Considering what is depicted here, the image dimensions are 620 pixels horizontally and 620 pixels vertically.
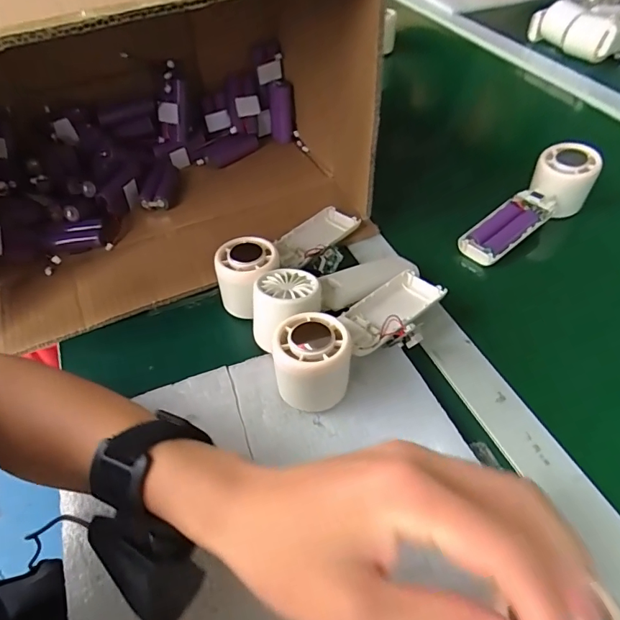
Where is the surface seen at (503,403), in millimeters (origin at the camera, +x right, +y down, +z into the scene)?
(149, 74, 360)

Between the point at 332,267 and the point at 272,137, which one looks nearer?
the point at 332,267

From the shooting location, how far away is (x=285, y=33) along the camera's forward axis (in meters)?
0.54

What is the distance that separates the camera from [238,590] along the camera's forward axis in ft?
0.85

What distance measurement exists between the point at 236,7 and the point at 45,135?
244mm

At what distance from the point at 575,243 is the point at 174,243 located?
0.43 meters

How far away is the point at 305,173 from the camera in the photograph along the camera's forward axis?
1.864 ft

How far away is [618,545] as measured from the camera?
289 millimetres

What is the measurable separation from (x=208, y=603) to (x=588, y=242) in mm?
498

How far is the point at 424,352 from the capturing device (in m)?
0.38

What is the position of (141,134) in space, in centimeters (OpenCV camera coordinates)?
(-20.0, -20.4, 53.7)

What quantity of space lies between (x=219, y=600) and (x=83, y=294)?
0.31 metres

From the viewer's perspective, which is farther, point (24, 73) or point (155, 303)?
point (24, 73)

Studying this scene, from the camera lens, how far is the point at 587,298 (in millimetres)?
479

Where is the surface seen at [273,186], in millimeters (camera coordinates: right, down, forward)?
(-46, -148, 559)

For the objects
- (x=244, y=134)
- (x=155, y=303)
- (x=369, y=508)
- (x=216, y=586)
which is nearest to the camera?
(x=369, y=508)

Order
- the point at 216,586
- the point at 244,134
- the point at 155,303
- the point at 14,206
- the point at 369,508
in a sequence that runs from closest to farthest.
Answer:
the point at 369,508 → the point at 216,586 → the point at 155,303 → the point at 14,206 → the point at 244,134

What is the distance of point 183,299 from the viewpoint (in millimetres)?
432

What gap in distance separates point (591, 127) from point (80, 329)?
816mm

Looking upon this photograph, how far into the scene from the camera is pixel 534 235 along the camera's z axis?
0.52 meters

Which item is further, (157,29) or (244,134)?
(244,134)

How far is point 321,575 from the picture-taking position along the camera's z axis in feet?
0.49

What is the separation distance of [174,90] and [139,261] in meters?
0.20
